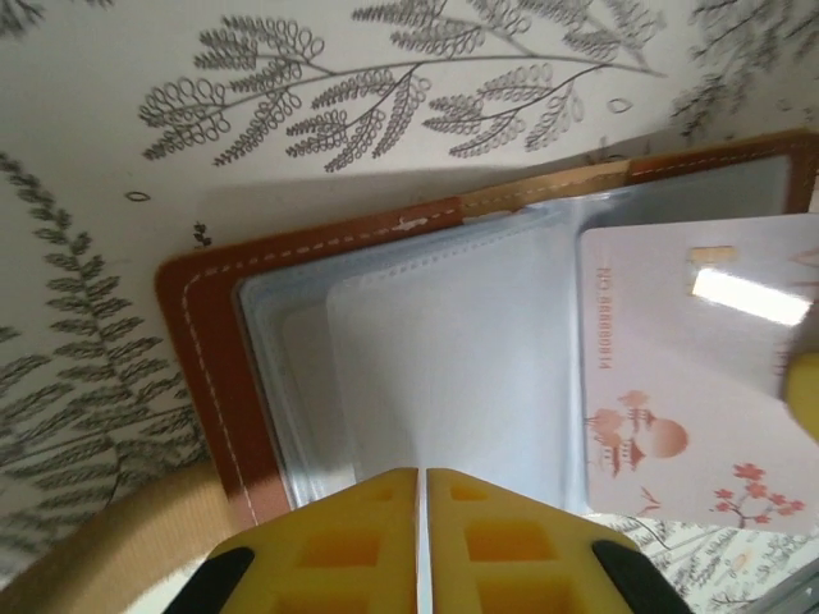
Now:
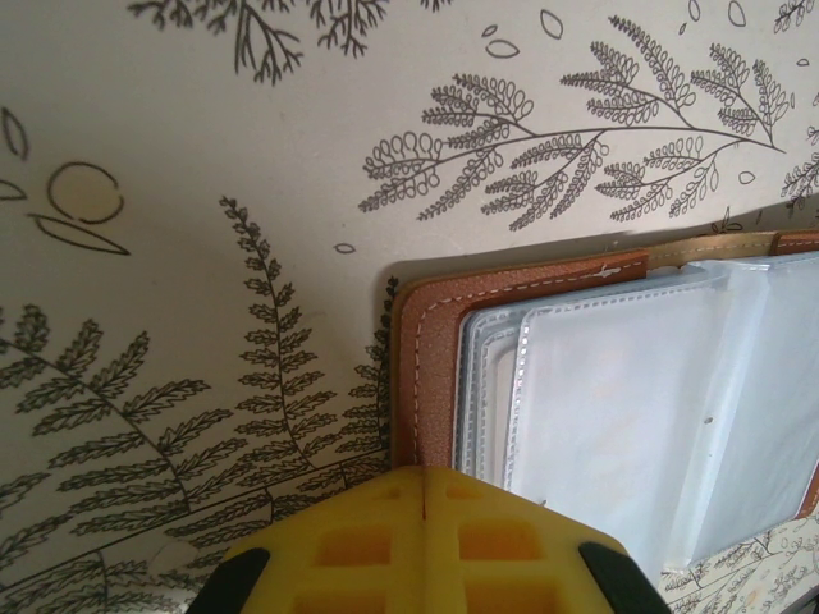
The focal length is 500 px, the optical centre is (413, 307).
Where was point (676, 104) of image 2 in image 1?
[505, 31]
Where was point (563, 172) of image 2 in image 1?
[378, 109]
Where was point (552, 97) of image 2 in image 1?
[345, 34]
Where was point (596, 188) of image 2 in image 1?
[424, 124]
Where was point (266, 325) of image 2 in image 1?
[68, 273]
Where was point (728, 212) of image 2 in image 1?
[604, 143]
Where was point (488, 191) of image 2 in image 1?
[290, 133]
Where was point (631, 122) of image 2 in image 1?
[452, 53]
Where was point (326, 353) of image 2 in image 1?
[141, 300]
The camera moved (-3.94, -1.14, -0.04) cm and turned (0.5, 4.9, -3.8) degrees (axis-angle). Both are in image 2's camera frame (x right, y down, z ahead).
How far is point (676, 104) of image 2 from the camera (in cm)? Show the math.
In image 1: (505, 31)
Lens distortion: small
Corrected for the turn = (505, 31) rotated by (-0.5, -4.9, 3.8) degrees = (479, 45)
Shift in x = 479 - 676 = -197 px
Pixels from centre = 479 - 413 = 66 px
Depth = (focal length * move right - pixels from centre * move ahead) / shift = (500 * (-3.94) - 66 * (-0.04)) / (-197) = (-1970 - (-2.64)) / (-197) = -1967.36 / (-197) = 10.0 cm
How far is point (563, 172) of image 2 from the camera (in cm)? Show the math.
In image 1: (378, 109)
Lens distortion: small
Corrected for the turn = (378, 109) rotated by (-0.5, -4.9, 3.8) degrees = (348, 109)
Shift in x = 348 - 563 = -215 px
Pixels from centre = 348 - 413 = -65 px
Depth = (focal length * move right - pixels from centre * move ahead) / shift = (500 * (-3.94) - (-65) * (-0.04)) / (-215) = (-1970 - 2.6) / (-215) = -1972.6 / (-215) = 9.2 cm
